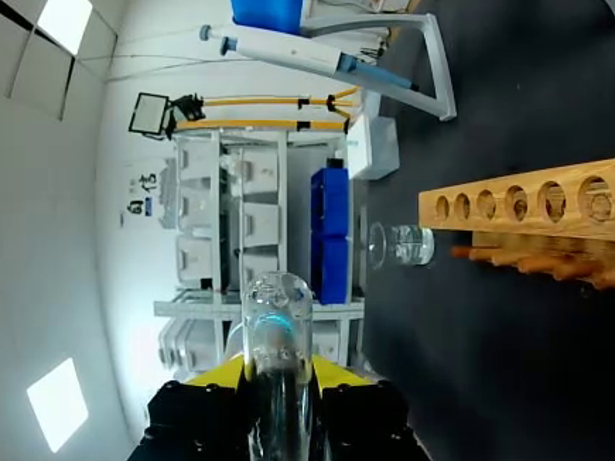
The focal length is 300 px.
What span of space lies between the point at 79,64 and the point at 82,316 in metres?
2.197

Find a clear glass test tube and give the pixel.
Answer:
(279,399)

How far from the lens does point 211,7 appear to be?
2248 mm

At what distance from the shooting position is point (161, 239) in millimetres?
2278

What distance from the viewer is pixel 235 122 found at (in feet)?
5.468

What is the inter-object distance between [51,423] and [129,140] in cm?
243.3

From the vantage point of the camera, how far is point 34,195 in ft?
4.562

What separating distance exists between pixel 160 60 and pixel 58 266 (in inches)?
79.77

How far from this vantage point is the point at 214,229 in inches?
70.23

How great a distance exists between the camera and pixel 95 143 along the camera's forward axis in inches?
84.52

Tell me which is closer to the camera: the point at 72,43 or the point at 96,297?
the point at 72,43

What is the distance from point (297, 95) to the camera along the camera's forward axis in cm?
234.3

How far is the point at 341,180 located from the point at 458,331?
1520mm

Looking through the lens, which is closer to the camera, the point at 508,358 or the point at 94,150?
the point at 508,358

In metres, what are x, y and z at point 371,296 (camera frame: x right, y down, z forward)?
(0.155, 0.156, 0.698)

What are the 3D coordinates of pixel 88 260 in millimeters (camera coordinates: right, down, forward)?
(-1912, 239, 2095)

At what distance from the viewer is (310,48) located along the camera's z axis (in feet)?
0.825

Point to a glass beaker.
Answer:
(402,243)

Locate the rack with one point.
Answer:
[557, 208]
